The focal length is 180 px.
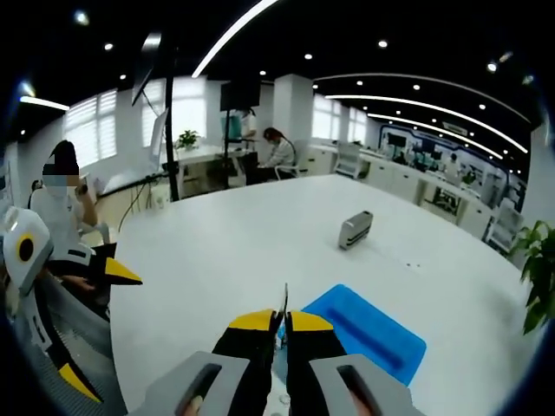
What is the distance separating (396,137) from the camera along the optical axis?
408.5 centimetres

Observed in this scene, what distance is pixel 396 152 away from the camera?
13.907 ft

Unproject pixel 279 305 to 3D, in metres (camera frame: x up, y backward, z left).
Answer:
(-0.133, -0.269, 0.000)

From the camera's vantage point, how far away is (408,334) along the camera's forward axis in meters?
0.159

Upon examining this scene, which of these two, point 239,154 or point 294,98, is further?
point 294,98

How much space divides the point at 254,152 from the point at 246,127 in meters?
0.415

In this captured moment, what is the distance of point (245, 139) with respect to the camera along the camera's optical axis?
1.653 meters

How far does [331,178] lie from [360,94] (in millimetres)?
4634

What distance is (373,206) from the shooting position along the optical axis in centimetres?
67.3

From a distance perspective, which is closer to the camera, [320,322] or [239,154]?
[320,322]

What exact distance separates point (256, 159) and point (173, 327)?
8.657 feet

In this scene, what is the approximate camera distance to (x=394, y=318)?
234mm

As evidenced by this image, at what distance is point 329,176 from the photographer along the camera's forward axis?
3.479ft

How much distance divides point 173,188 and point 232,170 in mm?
1579

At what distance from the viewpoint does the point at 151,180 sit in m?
0.564

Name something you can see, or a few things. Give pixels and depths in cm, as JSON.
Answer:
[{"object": "container", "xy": [364, 333], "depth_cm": 21.0}]

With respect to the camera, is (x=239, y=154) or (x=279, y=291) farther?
(x=239, y=154)

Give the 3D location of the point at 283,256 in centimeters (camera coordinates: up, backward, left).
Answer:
(-7.4, -38.0, -0.7)
